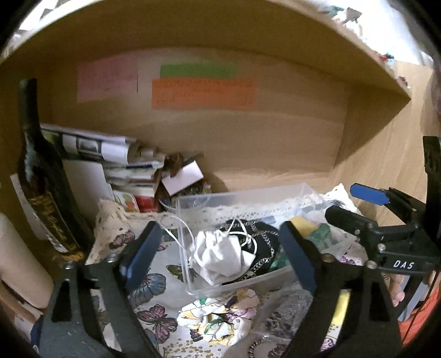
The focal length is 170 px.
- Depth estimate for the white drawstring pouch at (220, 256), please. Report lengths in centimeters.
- Roughly 19.2 centimeters.
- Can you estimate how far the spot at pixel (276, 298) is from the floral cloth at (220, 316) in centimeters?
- Around 8.4 centimeters.
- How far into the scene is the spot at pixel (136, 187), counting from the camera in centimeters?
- The spot at pixel (136, 187) sits about 25.3 centimeters away.
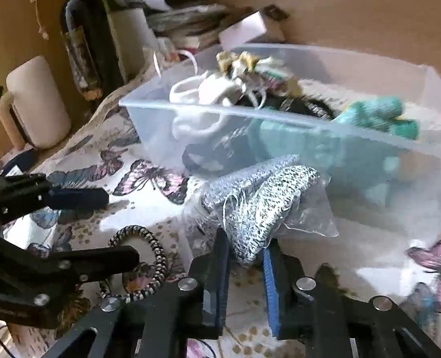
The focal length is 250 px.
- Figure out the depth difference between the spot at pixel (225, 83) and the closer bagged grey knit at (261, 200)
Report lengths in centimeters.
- The spot at pixel (225, 83) sits 8.9 centimeters further back.
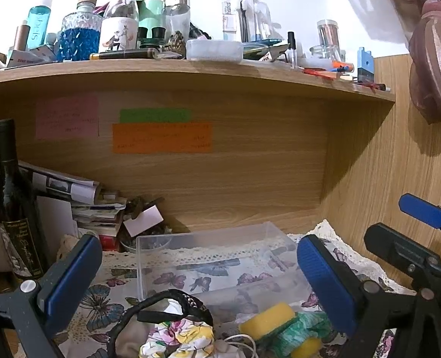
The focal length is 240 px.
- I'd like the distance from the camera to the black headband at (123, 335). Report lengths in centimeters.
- The depth is 19.9 centimeters.
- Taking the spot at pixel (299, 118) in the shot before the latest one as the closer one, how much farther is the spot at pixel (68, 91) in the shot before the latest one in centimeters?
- About 26.1 centimeters.
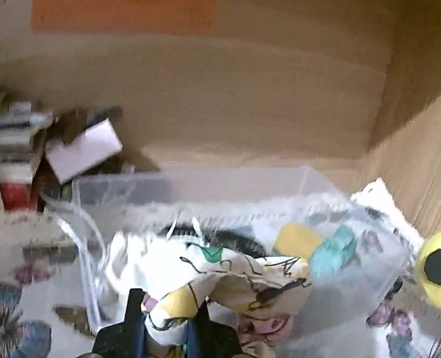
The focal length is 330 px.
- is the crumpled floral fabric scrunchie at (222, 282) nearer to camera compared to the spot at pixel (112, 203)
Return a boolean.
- true
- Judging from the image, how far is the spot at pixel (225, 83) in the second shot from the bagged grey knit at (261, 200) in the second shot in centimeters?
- Just about 12.9 centimeters.
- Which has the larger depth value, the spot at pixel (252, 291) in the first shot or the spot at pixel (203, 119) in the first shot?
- Farther: the spot at pixel (203, 119) in the first shot
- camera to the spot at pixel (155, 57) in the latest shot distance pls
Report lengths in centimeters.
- Looks like 36.1 centimeters.
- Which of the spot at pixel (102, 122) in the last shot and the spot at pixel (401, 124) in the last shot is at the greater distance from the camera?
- Looks like the spot at pixel (401, 124) in the last shot.
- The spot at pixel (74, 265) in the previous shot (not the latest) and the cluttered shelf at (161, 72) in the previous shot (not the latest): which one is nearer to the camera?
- The spot at pixel (74, 265) in the previous shot (not the latest) is closest.
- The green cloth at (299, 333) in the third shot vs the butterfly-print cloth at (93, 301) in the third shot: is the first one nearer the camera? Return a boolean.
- true
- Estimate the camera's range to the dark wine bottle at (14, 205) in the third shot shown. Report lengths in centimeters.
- Roughly 21.5 centimeters from the viewpoint.
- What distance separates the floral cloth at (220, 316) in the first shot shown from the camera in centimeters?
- Depth: 14.2 centimeters.
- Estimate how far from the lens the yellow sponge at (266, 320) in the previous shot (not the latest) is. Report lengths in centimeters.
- About 22.1 centimeters from the camera.
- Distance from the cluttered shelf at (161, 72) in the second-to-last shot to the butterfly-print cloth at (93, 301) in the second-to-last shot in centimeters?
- That's roughly 34.0 centimeters.
